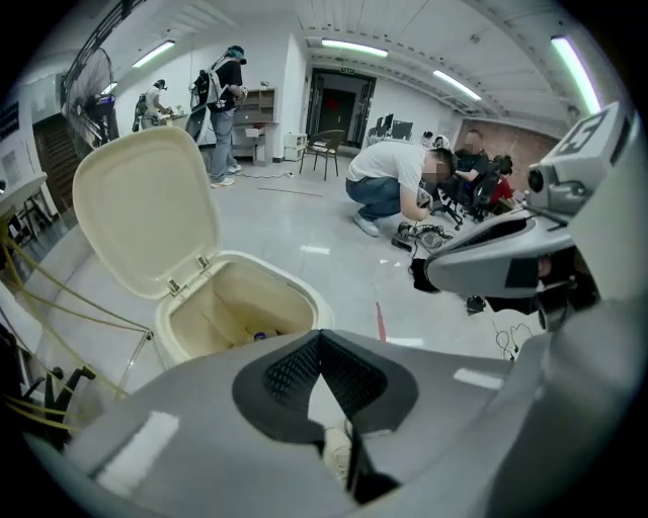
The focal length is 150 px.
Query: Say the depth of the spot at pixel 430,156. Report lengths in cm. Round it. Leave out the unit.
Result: 78
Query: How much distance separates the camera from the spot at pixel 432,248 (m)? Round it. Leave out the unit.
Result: 1.07
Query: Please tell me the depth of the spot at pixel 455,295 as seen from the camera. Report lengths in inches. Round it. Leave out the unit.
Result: 32
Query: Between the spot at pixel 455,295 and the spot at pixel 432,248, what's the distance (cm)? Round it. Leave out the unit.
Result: 41
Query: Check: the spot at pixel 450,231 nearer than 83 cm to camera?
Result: no
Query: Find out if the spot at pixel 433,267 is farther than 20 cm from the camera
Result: no
